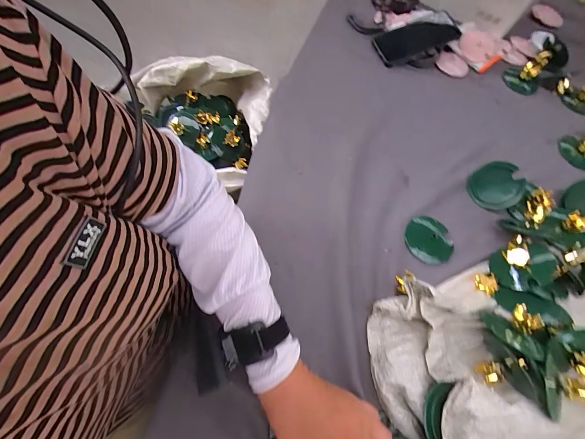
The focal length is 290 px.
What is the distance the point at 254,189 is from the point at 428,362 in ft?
1.498

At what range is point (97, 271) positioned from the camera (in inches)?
8.10

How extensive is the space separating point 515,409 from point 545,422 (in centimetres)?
5.0

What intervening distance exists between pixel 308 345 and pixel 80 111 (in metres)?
0.350

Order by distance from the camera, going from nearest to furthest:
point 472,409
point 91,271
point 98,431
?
1. point 91,271
2. point 98,431
3. point 472,409

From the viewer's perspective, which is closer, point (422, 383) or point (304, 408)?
point (304, 408)

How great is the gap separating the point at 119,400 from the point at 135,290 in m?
0.141

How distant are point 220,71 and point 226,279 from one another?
60.7cm

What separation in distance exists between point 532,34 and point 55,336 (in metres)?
1.055

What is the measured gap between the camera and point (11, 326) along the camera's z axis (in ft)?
0.557

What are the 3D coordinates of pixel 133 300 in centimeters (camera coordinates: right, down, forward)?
(-13.0, 6.6, 23.6)

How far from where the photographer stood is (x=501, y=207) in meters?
0.473

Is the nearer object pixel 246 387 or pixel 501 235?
pixel 246 387

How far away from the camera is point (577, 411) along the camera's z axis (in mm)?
347

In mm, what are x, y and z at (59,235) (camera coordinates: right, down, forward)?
(-146, 10, 180)

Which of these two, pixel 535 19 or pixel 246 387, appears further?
pixel 535 19

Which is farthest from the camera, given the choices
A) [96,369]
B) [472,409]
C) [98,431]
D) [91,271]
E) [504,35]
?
[504,35]

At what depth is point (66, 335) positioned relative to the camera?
0.642 feet

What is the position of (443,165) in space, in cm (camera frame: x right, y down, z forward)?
(25.7, -9.2, 49.1)

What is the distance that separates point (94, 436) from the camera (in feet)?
0.862

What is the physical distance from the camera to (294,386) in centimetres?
26.5

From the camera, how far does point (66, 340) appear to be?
0.644 feet

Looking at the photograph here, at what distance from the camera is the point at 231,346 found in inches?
11.39
